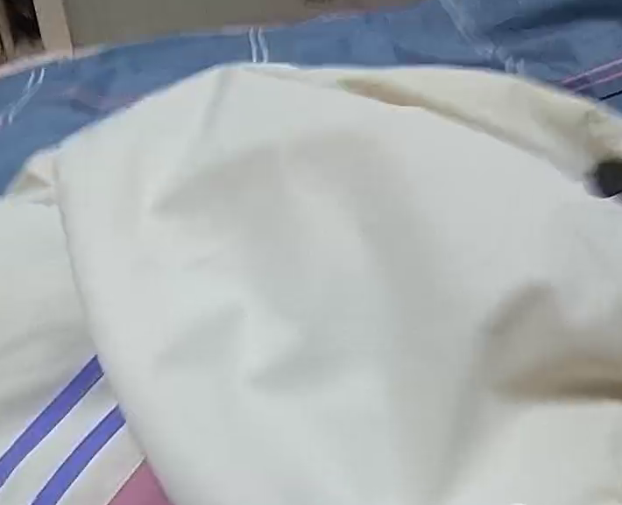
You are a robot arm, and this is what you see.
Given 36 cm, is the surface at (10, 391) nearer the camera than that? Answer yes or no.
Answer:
yes
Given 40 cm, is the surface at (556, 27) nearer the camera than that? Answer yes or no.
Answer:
no
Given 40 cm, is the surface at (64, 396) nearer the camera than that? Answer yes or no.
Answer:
yes
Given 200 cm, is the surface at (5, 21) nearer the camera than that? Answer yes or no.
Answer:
yes
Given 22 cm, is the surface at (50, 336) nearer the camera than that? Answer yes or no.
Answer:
yes
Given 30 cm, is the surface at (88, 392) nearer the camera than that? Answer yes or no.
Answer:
yes
